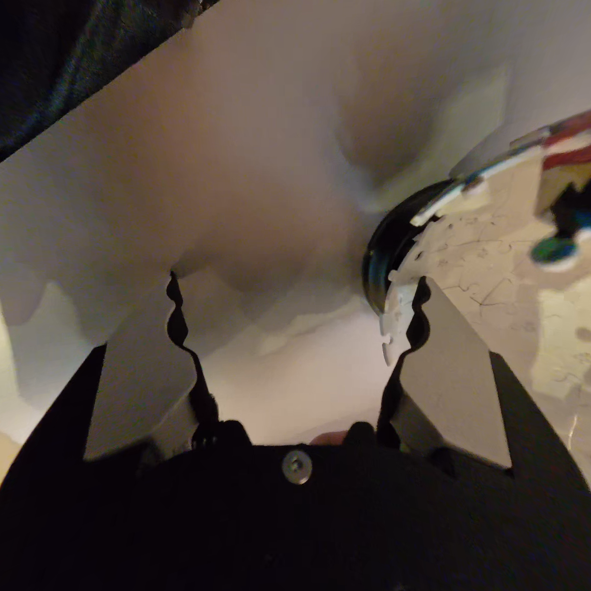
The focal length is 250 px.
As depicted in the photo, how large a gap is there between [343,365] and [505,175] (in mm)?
133

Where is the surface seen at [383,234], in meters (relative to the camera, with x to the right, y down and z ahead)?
(0.047, -0.033, 0.134)

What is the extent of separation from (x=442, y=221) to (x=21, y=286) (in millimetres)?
230

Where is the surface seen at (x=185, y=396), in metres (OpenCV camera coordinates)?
(-0.029, 0.027, 0.067)

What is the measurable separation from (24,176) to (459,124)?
20.8 centimetres

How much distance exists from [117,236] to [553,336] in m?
0.23

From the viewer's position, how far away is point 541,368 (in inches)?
5.05

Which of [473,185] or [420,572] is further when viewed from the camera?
[473,185]

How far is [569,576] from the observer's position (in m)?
0.04

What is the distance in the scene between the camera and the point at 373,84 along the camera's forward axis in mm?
110

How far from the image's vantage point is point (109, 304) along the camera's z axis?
0.15 m

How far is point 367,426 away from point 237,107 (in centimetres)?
13.4

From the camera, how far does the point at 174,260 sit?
5.54 inches

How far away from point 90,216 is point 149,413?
119 millimetres

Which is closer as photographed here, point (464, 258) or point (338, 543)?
point (338, 543)

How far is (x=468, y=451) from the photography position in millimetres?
56

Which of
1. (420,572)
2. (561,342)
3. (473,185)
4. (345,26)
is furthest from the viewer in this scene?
(561,342)

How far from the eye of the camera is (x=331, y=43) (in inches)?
4.07

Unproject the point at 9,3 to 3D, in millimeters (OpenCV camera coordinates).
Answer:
(-98, -100, 85)

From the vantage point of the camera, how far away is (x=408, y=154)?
4.79 inches

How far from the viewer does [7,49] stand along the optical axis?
0.09 meters

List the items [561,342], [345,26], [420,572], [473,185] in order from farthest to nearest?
[561,342] → [345,26] → [473,185] → [420,572]

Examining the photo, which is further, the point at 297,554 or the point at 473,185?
the point at 473,185
